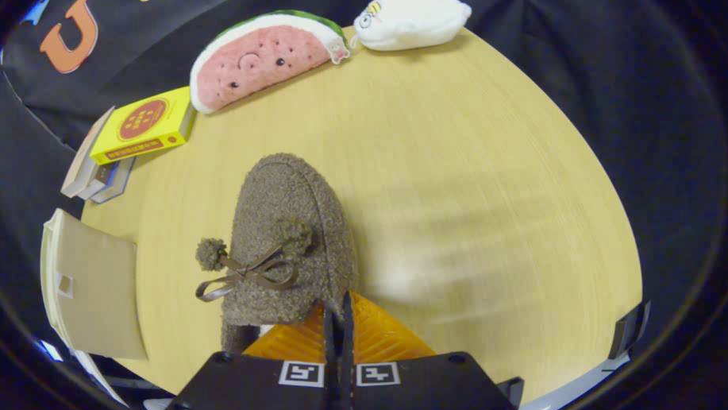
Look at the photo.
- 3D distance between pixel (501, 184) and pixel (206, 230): 0.354 m
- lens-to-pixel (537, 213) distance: 0.218 m
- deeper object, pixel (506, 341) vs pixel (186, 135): Pixel (186, 135)
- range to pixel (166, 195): 0.337 m
